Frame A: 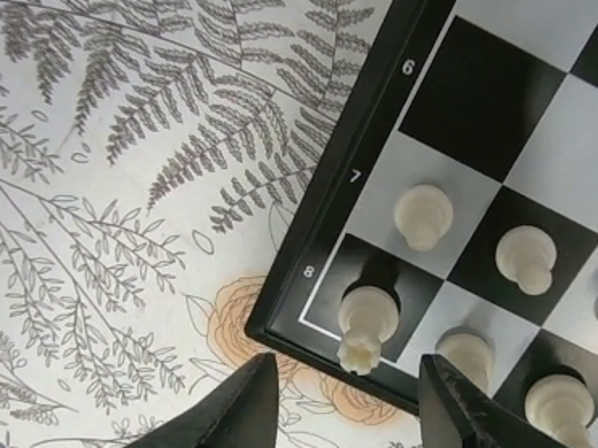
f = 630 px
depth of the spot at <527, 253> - 16 centimetres
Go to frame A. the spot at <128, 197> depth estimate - 21 centimetres
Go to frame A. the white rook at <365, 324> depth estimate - 17 centimetres
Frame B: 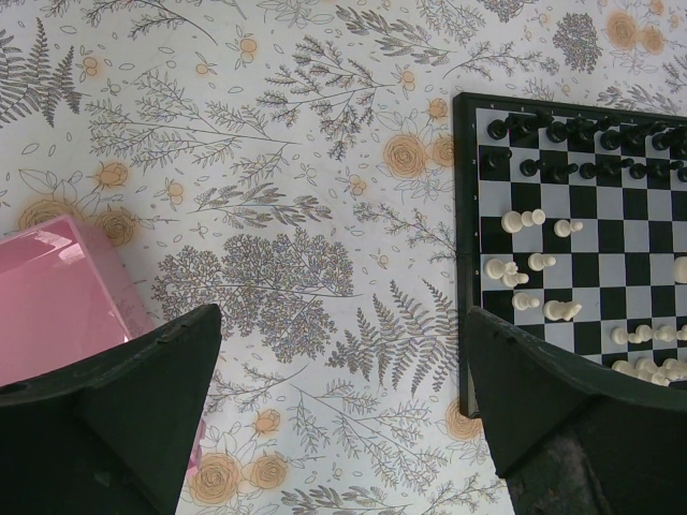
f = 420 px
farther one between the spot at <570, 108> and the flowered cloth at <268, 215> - The spot at <570, 108>
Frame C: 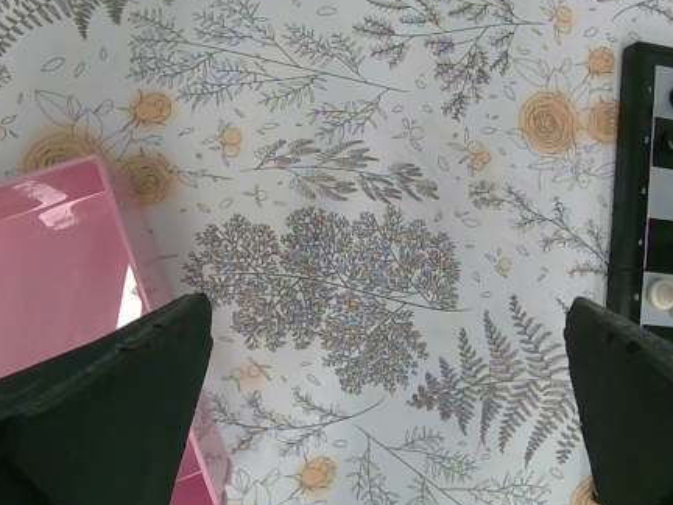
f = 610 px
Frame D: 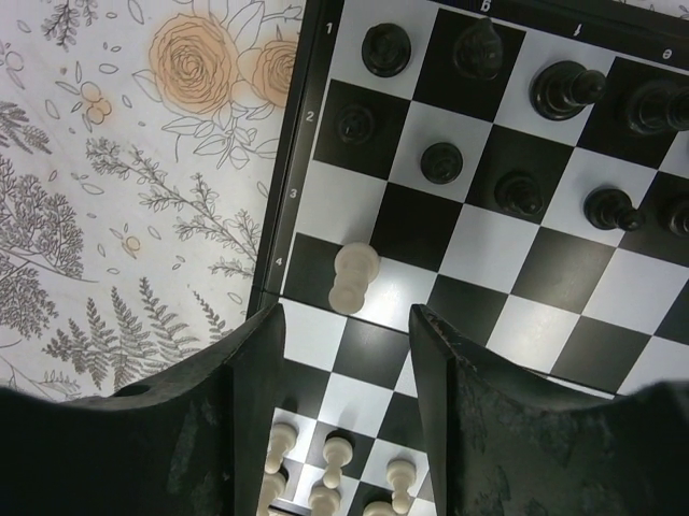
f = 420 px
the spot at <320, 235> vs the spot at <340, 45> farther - The spot at <320, 235>
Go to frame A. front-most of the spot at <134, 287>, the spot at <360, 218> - The spot at <360, 218>
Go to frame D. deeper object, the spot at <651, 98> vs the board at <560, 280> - The board at <560, 280>
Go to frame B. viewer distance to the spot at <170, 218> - 31 centimetres
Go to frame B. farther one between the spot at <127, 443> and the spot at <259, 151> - The spot at <259, 151>
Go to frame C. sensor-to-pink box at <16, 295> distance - 33 centimetres
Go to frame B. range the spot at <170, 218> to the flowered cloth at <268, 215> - 7 centimetres
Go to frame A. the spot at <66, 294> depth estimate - 22 centimetres
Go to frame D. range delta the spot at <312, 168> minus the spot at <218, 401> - 9 centimetres
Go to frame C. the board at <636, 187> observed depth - 35 centimetres
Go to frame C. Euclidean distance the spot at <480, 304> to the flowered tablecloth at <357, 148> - 12 centimetres
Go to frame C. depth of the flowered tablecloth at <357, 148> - 35 centimetres
